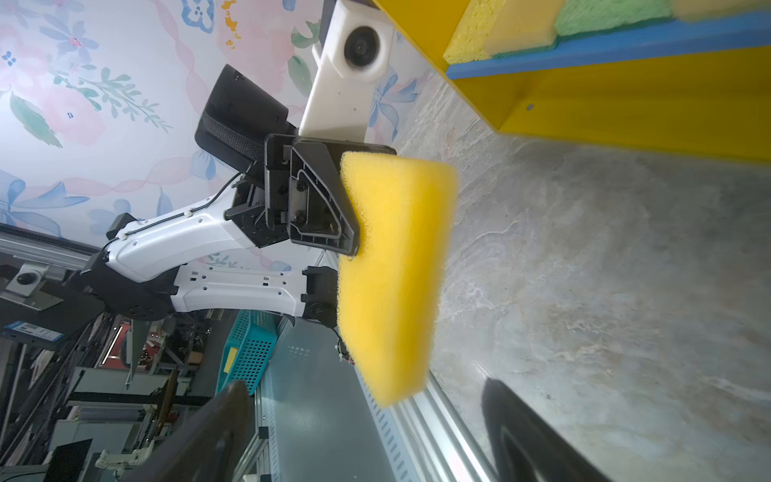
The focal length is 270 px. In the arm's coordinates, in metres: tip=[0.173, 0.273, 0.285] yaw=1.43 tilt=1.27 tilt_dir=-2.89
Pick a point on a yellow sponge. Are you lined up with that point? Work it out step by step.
Yellow sponge: pixel (402, 193)
Going straight down, the gripper lands at: (604, 423)
Gap right in the image ≈ 0.034 m (measured parallel to the ground, though from here the point appears left of the landing spot)
Gap up in the image ≈ 0.062 m
Image right, in the arm's axes = (cos(yaw), sin(yaw)) = (cos(1.43), sin(1.43)) = (0.140, 0.990)
Image up, in the arm's axes = (-sin(yaw), cos(yaw)) = (-0.990, 0.140)
Move = gap right × image right + gap up × image up = 0.034 × (0.140, 0.990) + 0.062 × (-0.990, 0.140) = (-0.057, 0.042) m
Target = tip + move = (0.173, 0.273) + (-0.057, 0.042) = (0.116, 0.315) m
Distance to move = √((-0.057)² + 0.042²) = 0.071 m
Lined up (within 0.02 m)? 0.071 ≥ 0.02, so no
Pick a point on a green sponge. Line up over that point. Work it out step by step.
Green sponge: pixel (584, 15)
Going straight down, the gripper lands at: (604, 423)
Gap right in the image ≈ 0.131 m (measured parallel to the ground, though from here the point appears left of the landing spot)
Gap up in the image ≈ 0.222 m
Image right, in the arm's axes = (cos(yaw), sin(yaw)) = (cos(1.43), sin(1.43)) = (0.140, 0.990)
Image up, in the arm's axes = (-sin(yaw), cos(yaw)) = (-0.990, 0.140)
Move = gap right × image right + gap up × image up = 0.131 × (0.140, 0.990) + 0.222 × (-0.990, 0.140) = (-0.201, 0.161) m
Target = tip + move = (0.173, 0.273) + (-0.201, 0.161) = (-0.028, 0.434) m
Distance to move = √((-0.201)² + 0.161²) = 0.258 m
Lined up to begin with (within 0.02 m)? 0.258 ≥ 0.02, so no
